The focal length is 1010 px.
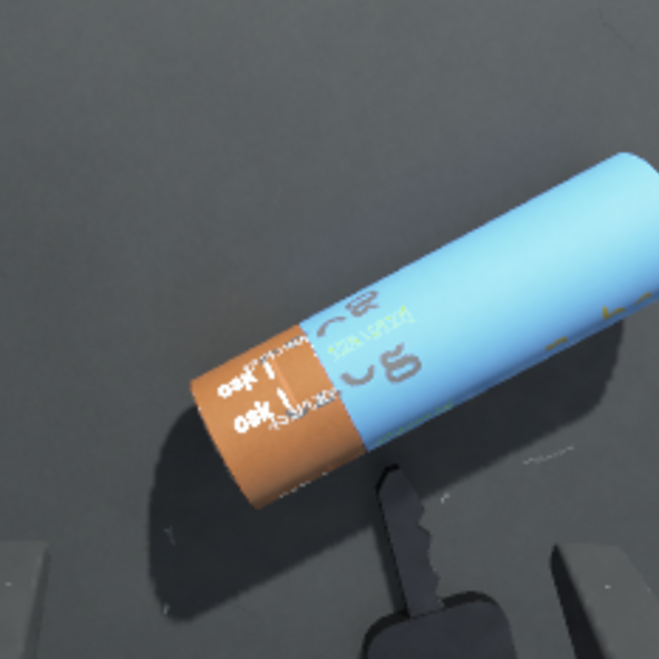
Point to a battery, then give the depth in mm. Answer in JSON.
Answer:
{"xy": [448, 326], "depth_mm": 138}

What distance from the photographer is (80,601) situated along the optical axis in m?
0.160

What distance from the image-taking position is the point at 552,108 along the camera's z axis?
6.05 inches

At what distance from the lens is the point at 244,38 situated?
142mm

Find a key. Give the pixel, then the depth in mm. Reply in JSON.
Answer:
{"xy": [436, 640], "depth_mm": 170}

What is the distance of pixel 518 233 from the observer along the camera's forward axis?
0.141m

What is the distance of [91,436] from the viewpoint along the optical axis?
0.153m
